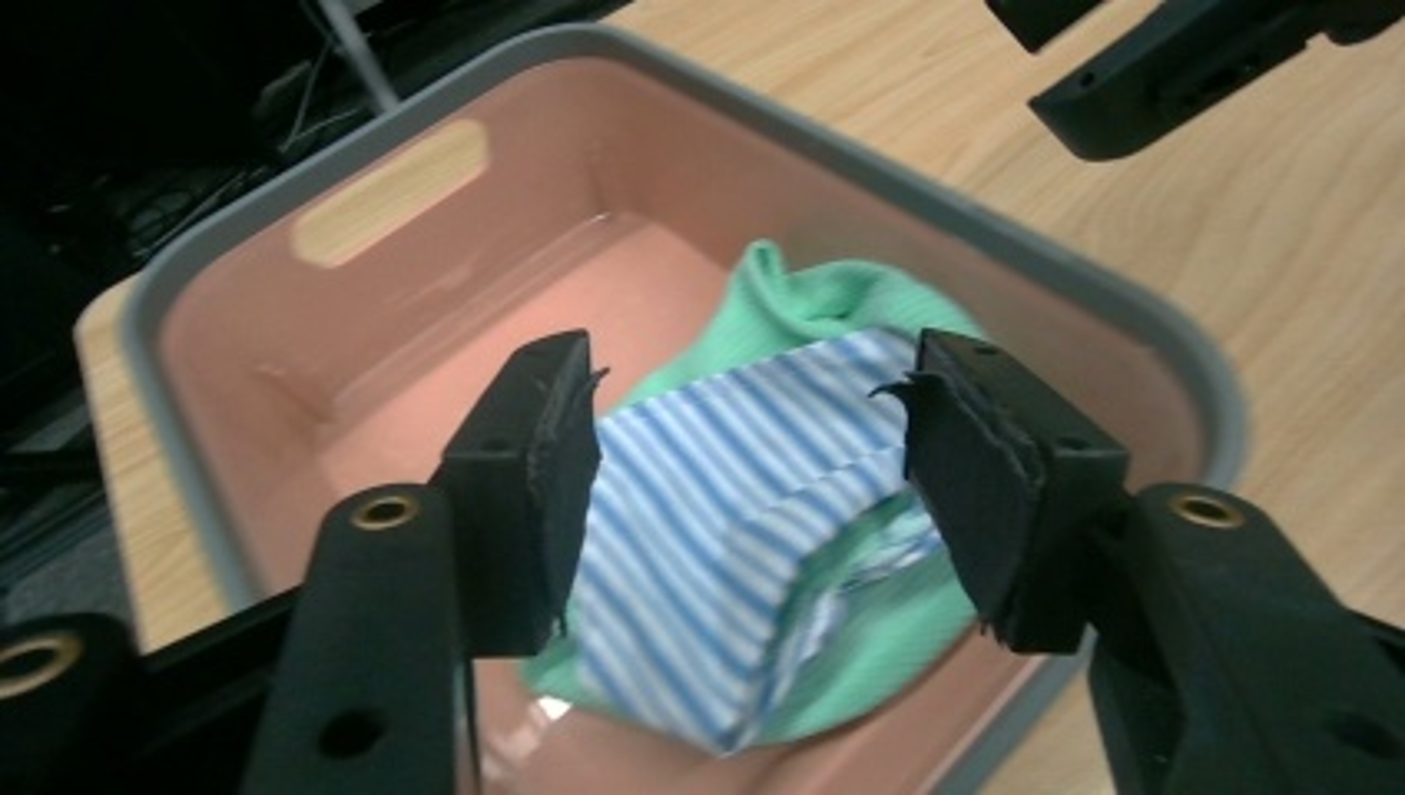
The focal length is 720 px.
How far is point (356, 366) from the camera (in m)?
0.297
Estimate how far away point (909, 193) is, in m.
0.195
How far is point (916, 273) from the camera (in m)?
0.210
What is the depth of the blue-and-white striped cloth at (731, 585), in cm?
20.3
